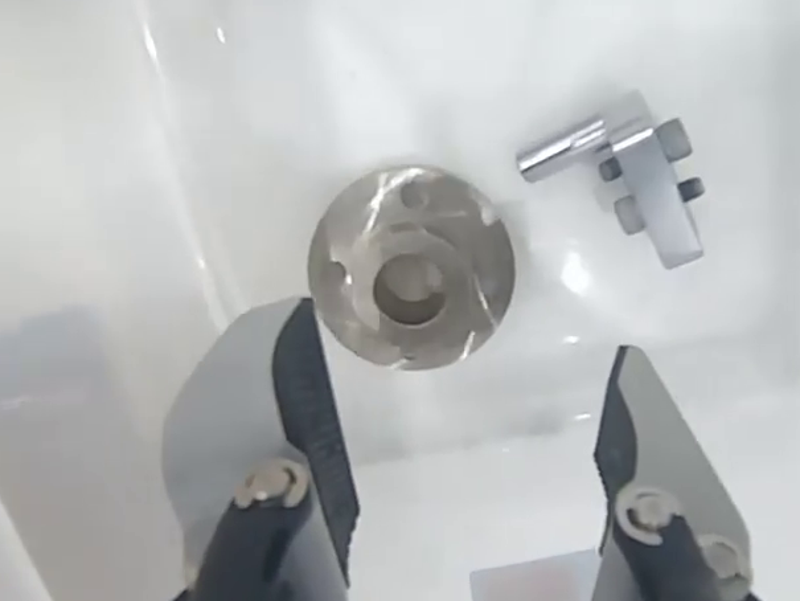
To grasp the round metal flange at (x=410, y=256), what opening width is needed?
2.2 inches
